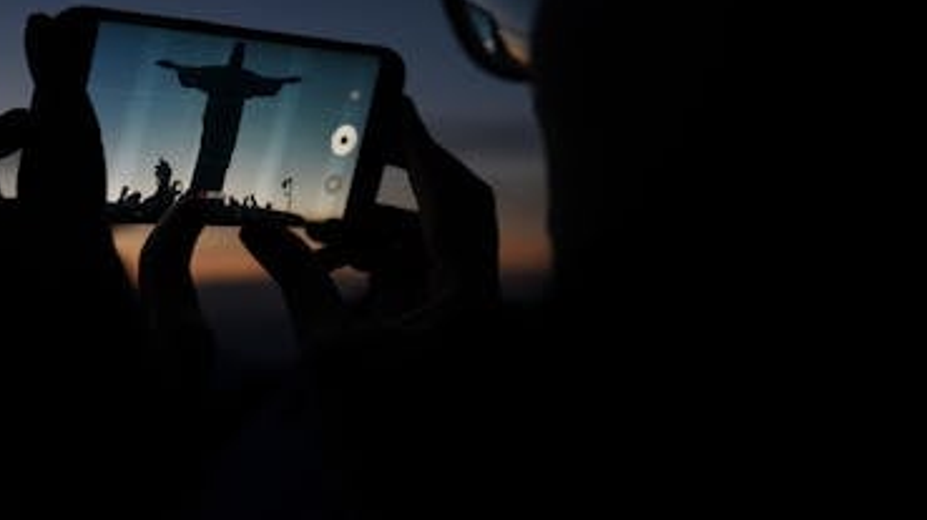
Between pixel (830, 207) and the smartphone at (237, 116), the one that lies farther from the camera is the smartphone at (237, 116).
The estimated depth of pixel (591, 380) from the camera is 14.5 in.
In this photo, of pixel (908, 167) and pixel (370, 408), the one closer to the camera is pixel (908, 167).
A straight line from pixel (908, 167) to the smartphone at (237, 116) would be 14.9 in long.
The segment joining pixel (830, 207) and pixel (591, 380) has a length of 3.0 in.
